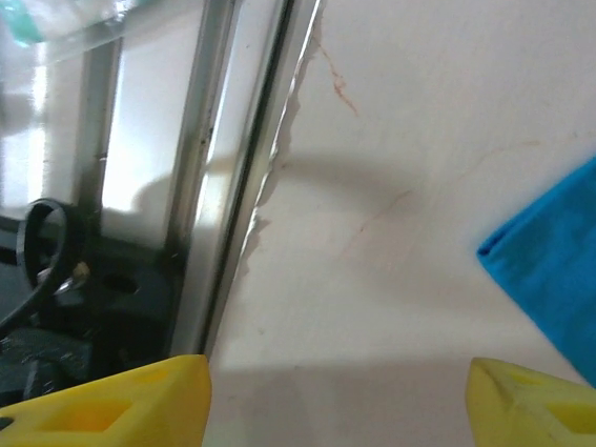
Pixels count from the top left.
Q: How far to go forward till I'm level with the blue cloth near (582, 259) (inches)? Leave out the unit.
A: 2.2
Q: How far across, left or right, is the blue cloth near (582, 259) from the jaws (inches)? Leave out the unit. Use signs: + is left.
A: -3.4
